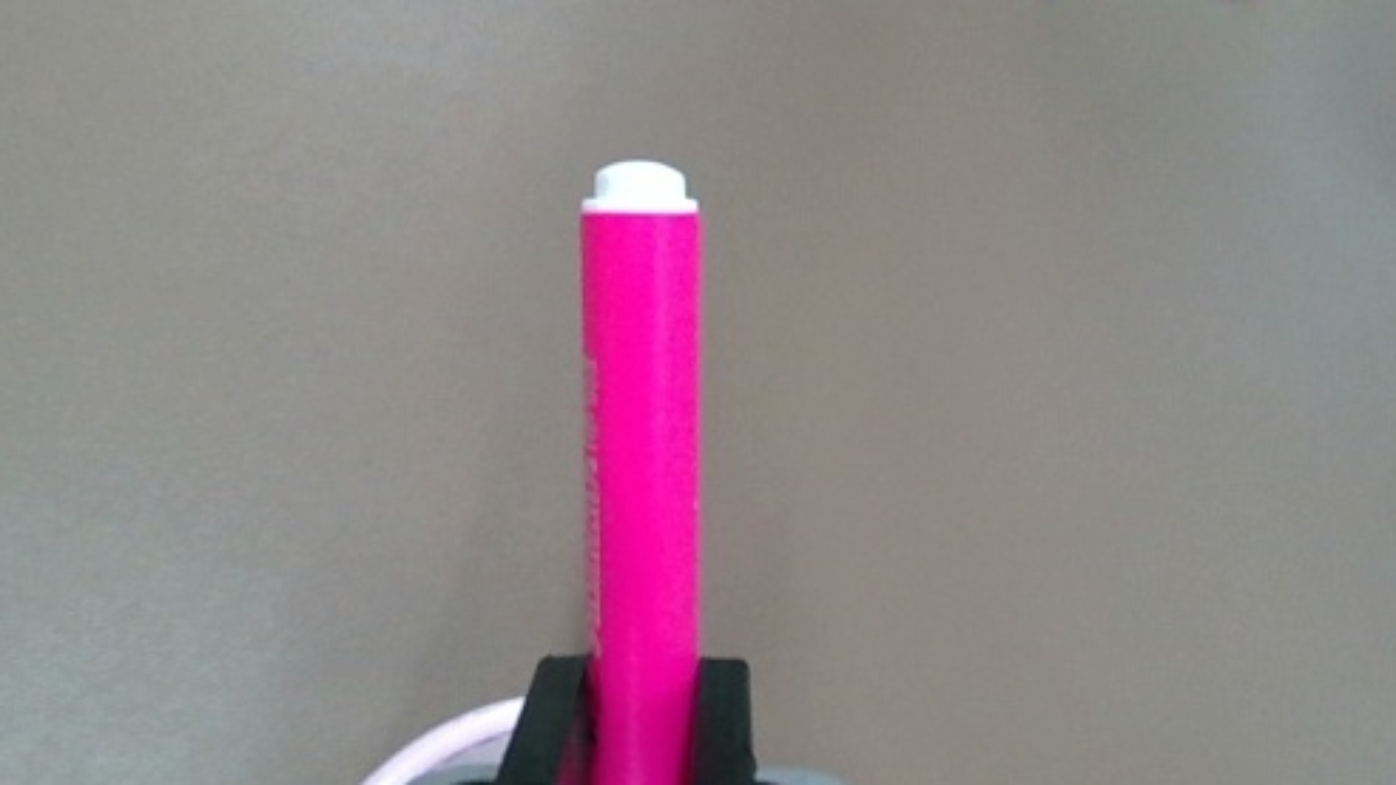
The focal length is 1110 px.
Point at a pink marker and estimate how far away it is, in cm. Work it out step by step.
Location: (638, 223)
Edges: (589, 533), (698, 533)
Span in pixels = 698 - 589 = 109 px
True span ≈ 1.3 cm
Distance from the camera = focal length × true span / span in pixels = 1110 × 1.3 / 109 = 13.2 cm
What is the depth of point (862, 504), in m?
0.341
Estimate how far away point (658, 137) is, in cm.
39.0
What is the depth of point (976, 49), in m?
0.475
